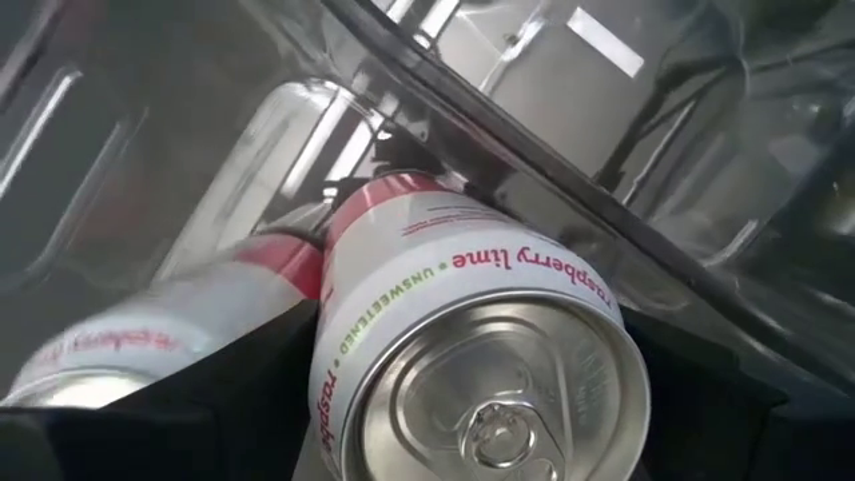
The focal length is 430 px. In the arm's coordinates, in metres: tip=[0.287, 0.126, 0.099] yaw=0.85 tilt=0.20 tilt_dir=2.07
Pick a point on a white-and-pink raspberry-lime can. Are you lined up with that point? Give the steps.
White-and-pink raspberry-lime can: at (454, 349)
Going straight down, the gripper lands at: (471, 321)
Error right in the image ≈ -0.008 m
Error up in the image ≈ 0.008 m (measured parallel to the ground, though from here the point appears below the landing spot)
Image right, in the arm's axes = (cos(yaw), sin(yaw)) = (cos(0.85), sin(0.85)) = (0.660, 0.751)
Image up, in the arm's axes = (-sin(yaw), cos(yaw)) = (-0.751, 0.660)
Move = error right × image right + error up × image up = -0.008 × (0.660, 0.751) + 0.008 × (-0.751, 0.660) = (-0.011, -0.001) m
Target = tip + move = (0.287, 0.126) + (-0.011, -0.001) = (0.276, 0.125) m
Distance to move = √((-0.011)² + (-0.001)²) = 0.011 m
Lined up (within 0.02 m)? 0.011 < 0.02, so yes
